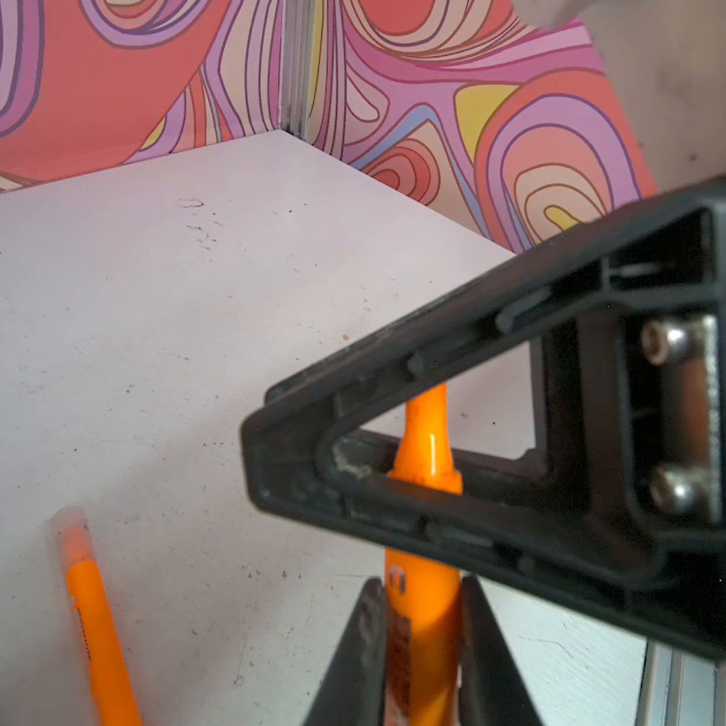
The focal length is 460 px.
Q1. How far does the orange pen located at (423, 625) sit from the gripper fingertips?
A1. 1.0 centimeters

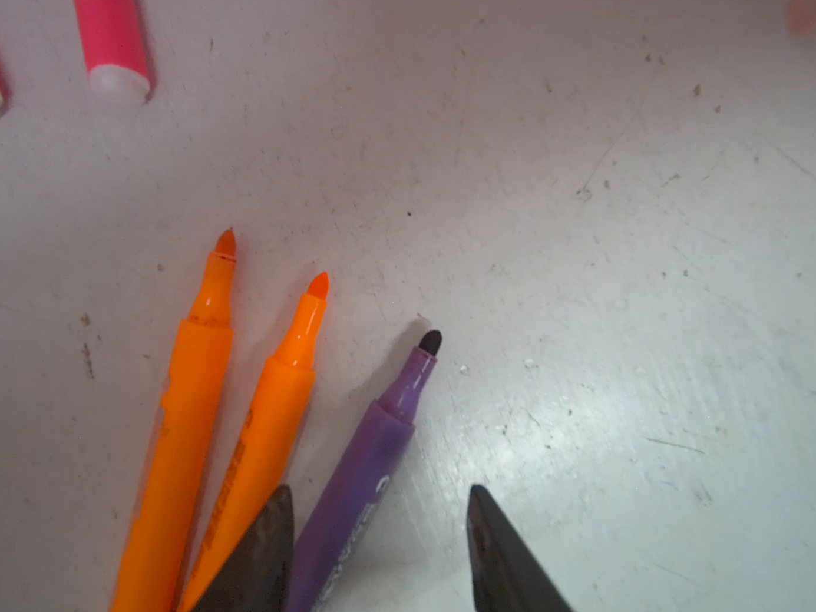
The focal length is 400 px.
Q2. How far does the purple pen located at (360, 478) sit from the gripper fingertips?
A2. 1.3 centimeters

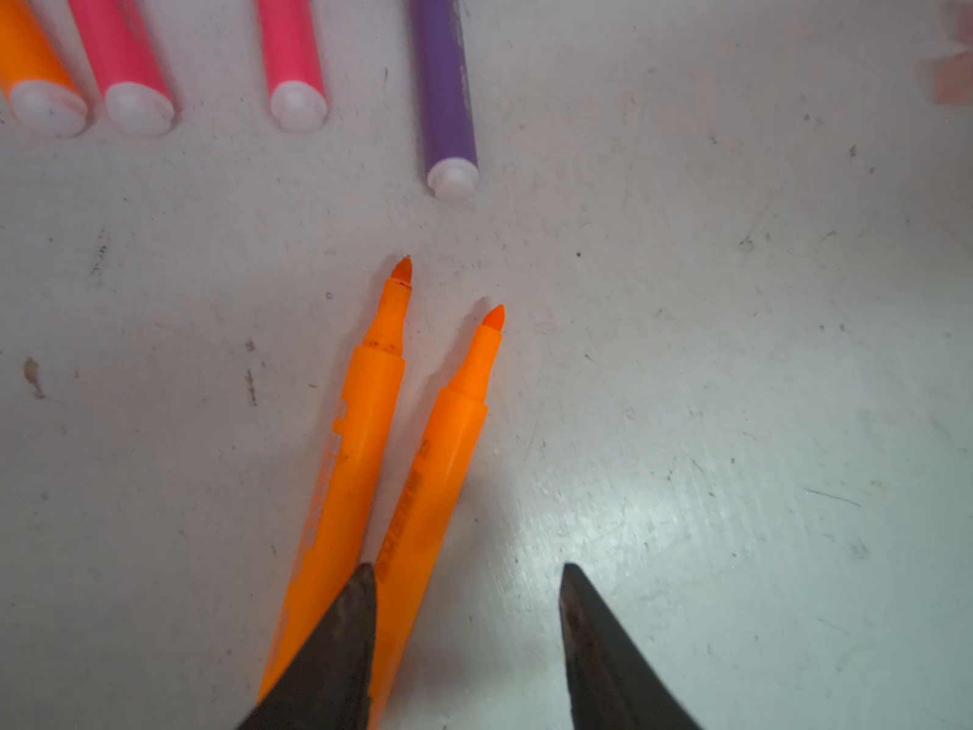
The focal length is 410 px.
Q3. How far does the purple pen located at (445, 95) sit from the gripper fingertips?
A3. 12.6 centimeters

